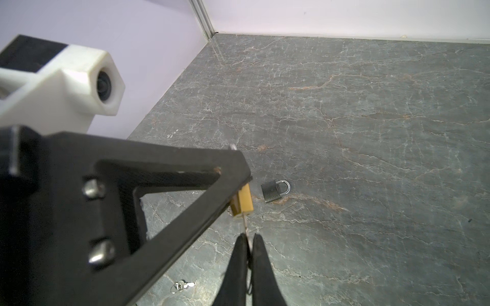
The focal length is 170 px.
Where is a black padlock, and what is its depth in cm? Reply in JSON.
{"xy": [273, 190], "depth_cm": 30.8}
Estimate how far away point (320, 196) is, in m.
0.293
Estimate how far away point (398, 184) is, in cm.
26.9
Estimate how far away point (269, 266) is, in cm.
6.8
